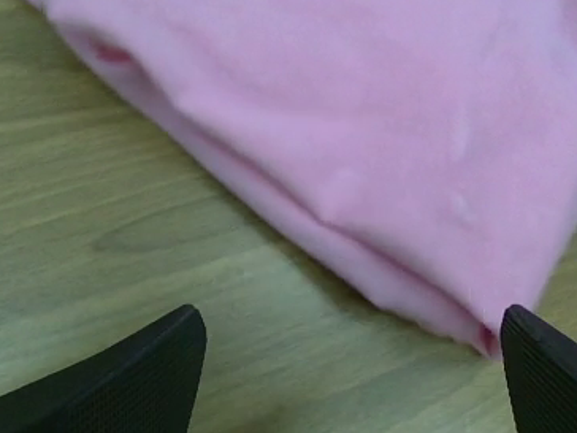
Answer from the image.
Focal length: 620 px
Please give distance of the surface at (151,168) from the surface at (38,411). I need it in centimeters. 12.8
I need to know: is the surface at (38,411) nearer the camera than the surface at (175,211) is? Yes
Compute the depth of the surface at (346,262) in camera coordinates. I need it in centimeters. 20.2
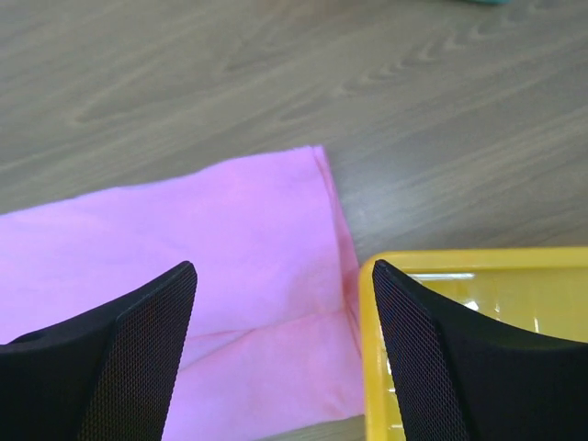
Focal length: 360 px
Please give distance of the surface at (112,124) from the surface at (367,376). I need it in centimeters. 27.6
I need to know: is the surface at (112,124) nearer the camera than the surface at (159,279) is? No
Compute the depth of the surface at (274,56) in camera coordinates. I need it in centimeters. 29.7
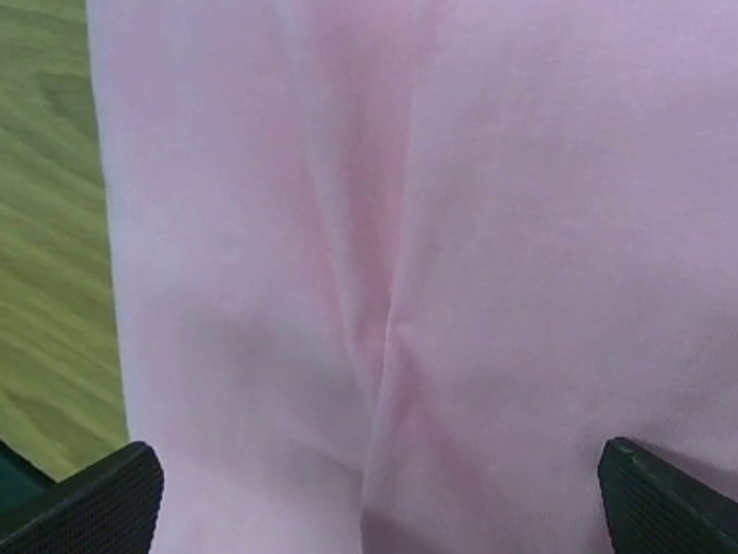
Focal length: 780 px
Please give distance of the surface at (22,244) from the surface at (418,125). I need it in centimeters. 13.0
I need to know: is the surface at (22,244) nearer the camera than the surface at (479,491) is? No
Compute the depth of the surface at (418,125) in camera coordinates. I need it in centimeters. 16.1
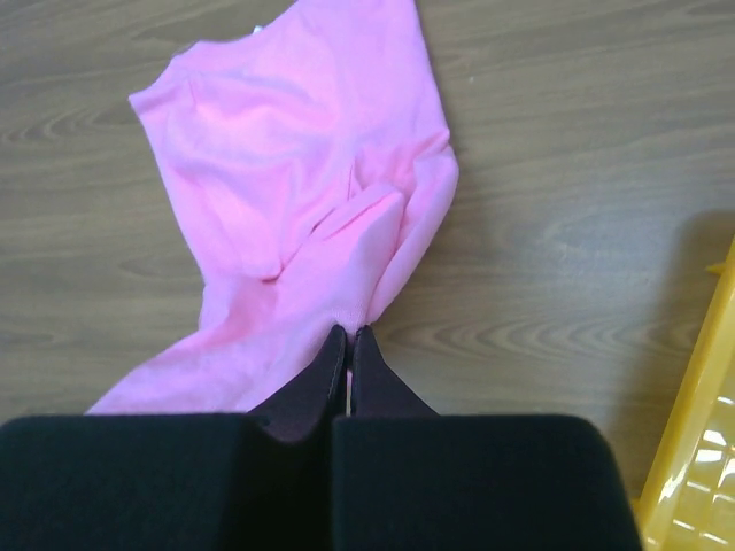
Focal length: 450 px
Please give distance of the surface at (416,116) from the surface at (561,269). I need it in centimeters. 14.9
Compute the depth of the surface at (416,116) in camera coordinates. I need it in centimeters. 32.9
